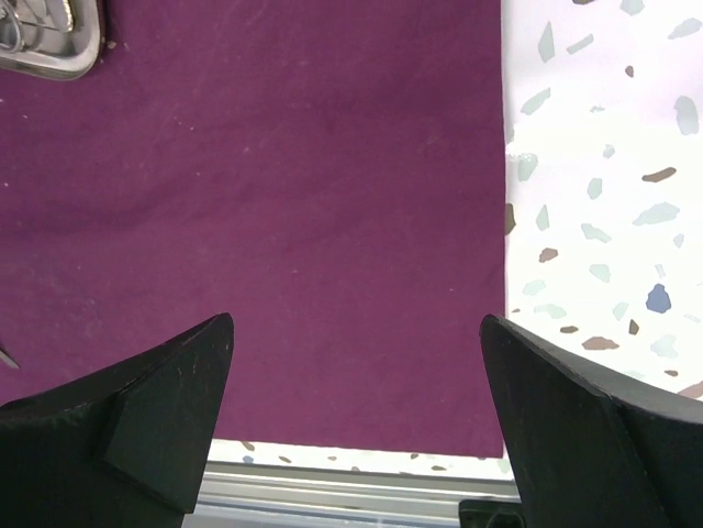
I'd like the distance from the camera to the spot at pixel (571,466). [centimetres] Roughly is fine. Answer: 9 centimetres
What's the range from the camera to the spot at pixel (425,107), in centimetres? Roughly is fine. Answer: 21 centimetres
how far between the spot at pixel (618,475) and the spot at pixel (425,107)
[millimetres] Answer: 180 millimetres
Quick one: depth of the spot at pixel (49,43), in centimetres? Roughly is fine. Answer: 22 centimetres
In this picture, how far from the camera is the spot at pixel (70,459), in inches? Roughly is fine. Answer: 3 inches
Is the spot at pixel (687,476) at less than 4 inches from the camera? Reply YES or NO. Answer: YES
